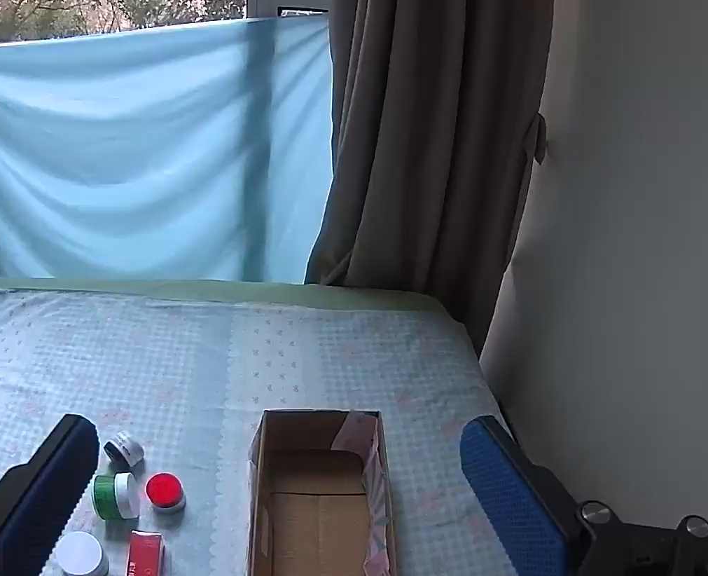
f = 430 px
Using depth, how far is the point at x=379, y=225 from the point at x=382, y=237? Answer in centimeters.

Just about 3.1 centimeters.

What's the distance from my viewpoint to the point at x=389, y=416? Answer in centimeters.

71.2 centimeters, roughly.

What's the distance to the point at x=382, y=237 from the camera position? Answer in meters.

0.970 meters, roughly.

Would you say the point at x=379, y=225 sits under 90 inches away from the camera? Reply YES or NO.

YES.

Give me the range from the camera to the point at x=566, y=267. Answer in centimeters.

The point at x=566, y=267 sits about 79.6 centimeters away.

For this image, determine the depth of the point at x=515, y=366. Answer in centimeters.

That's 97.0 centimeters.

